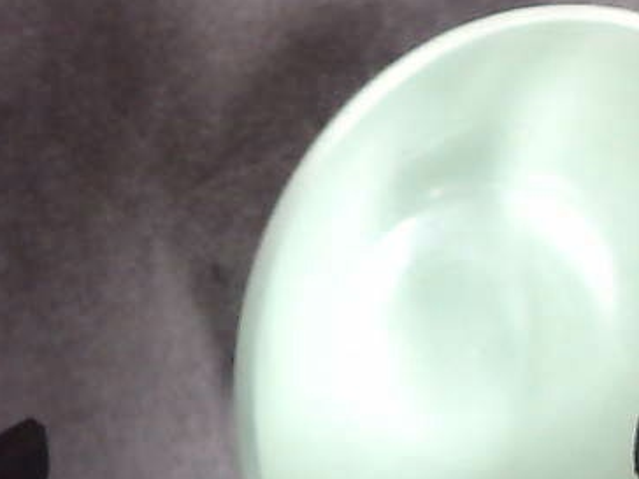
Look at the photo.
**Measured from the camera, is pixel (x=325, y=251) farther than the green bowl at (x=543, y=351)? Answer yes or no.**
no

**How far does pixel (x=550, y=250) lie from the point of view of this shot (meters)?**
0.196

**What is the Euclidean distance between pixel (x=543, y=142) and the green bowl at (x=543, y=351) (meters)?**
0.052

**How long would a straight line from pixel (x=525, y=334) to pixel (x=113, y=107) be (meters)?**
0.112

**Estimate the distance that separates pixel (x=550, y=250) and pixel (x=571, y=232). Use meters.**
0.007

